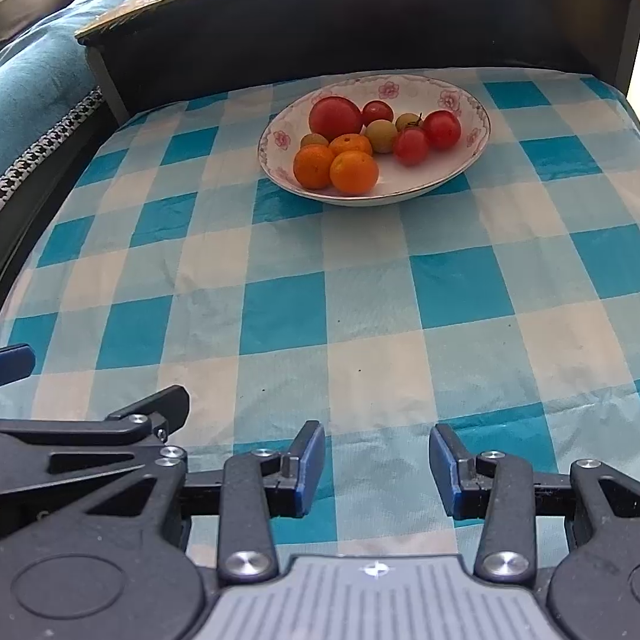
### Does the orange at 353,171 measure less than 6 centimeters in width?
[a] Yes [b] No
[a]

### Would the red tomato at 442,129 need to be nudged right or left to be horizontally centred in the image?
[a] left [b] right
[a]

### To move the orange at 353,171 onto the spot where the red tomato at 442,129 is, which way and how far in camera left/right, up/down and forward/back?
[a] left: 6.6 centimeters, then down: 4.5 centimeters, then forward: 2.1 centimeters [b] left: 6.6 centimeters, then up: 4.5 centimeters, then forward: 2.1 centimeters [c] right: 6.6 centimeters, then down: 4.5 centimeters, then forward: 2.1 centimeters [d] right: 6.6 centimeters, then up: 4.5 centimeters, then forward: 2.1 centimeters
[d]

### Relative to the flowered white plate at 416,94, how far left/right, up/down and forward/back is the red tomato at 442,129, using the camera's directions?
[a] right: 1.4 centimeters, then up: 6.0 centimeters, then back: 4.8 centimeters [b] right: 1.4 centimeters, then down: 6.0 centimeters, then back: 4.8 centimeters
[b]

